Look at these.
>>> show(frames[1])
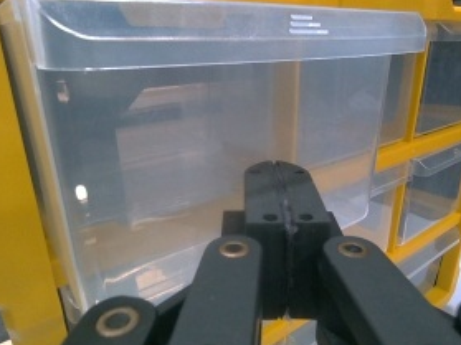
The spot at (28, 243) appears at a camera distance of 4.4 inches.
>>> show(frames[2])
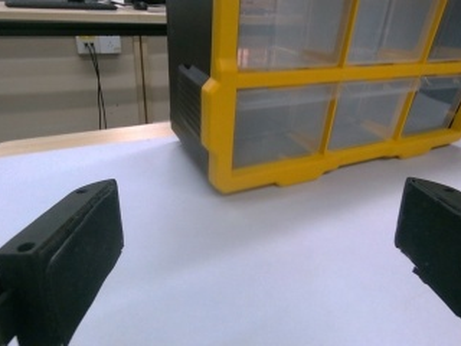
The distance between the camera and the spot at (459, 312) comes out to 2.9 inches.
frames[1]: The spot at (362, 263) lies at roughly 2.7 inches from the camera.
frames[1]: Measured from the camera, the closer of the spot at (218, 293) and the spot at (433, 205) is the spot at (218, 293).
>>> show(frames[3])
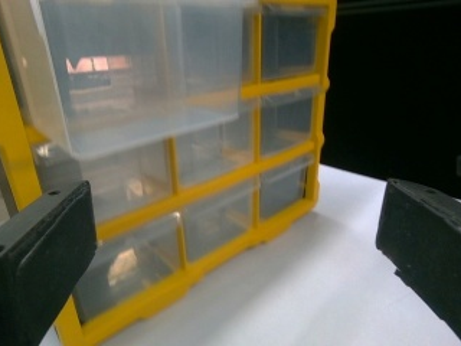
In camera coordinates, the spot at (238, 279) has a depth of 14.7 inches.
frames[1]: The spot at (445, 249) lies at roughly 13.4 inches from the camera.
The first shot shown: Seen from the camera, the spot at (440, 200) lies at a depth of 12.8 inches.
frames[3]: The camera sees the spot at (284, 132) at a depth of 16.5 inches.
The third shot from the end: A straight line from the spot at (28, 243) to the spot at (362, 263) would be 3.8 inches long.
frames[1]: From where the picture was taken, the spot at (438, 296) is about 15.1 inches away.
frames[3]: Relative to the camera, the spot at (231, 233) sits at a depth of 15.8 inches.
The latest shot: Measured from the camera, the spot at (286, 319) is 12.7 inches away.
